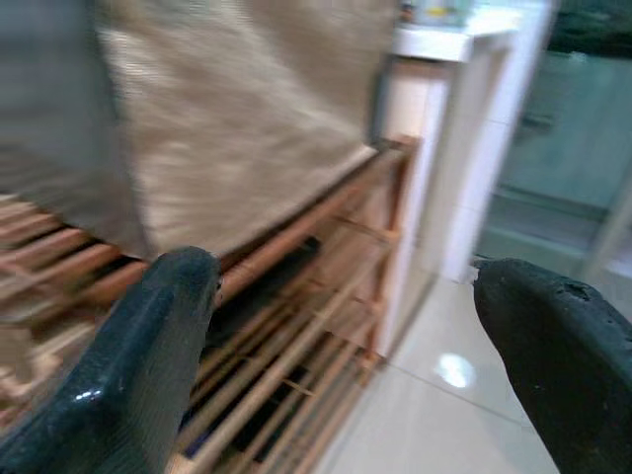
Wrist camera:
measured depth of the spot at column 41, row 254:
34.4 centimetres.
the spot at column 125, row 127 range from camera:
25.7 centimetres.
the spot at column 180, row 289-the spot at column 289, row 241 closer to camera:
The spot at column 180, row 289.
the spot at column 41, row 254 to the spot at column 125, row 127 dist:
16.7 centimetres.
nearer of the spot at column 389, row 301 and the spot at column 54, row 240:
The spot at column 54, row 240.
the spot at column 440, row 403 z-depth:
94.4 centimetres.
